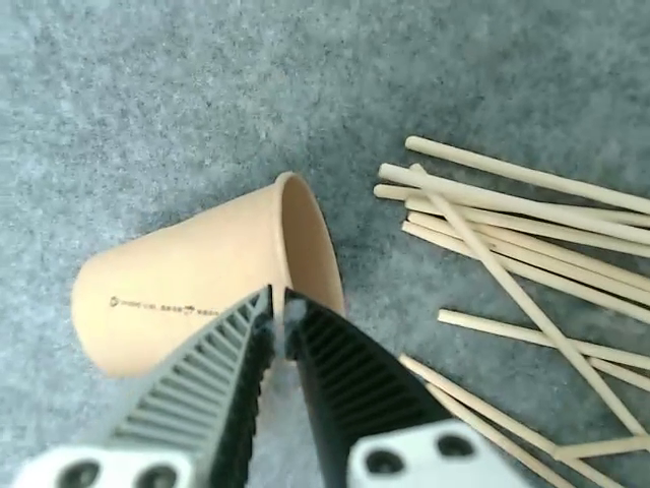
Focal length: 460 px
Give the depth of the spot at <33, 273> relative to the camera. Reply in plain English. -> I'd say 214 mm.
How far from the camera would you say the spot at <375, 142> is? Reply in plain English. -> Estimated at 196 mm.
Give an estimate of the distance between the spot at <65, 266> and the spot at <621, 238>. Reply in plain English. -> Close to 244 mm.
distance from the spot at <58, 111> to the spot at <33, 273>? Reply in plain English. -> Looks like 75 mm.
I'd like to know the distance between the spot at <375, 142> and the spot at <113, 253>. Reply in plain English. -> ~120 mm
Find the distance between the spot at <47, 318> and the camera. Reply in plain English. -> Looks like 222 mm.
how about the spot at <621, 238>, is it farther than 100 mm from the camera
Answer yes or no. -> Yes
